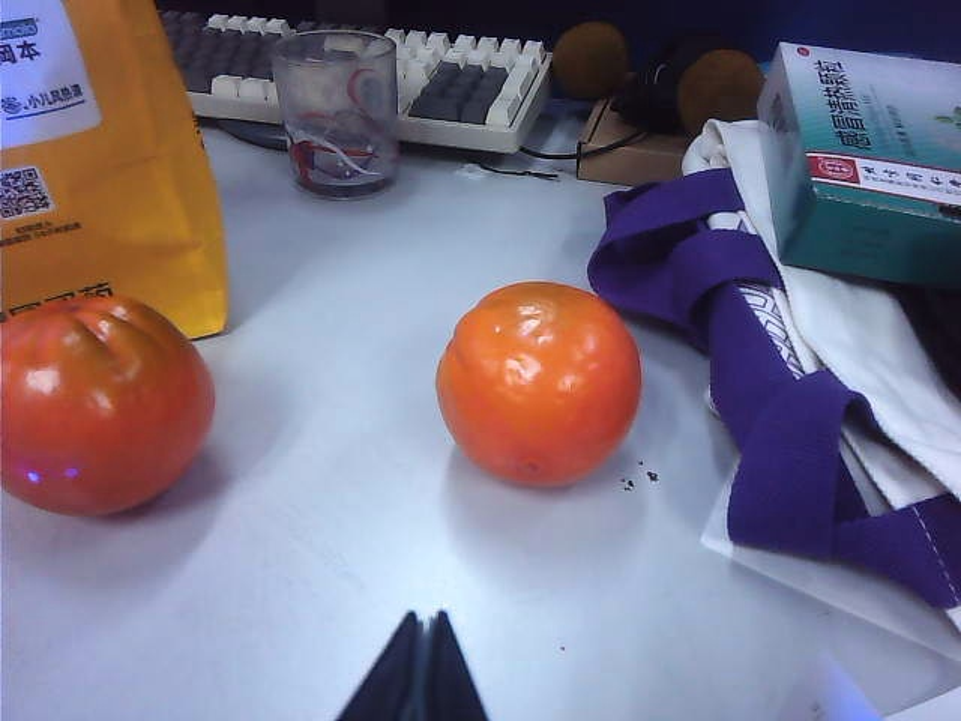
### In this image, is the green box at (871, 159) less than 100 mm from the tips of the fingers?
No.

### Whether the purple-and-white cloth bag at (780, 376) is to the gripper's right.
Yes.

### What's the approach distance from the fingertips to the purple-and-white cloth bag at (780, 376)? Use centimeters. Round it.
15

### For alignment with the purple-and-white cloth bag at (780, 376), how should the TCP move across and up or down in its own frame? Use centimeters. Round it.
right by 11, then down by 6

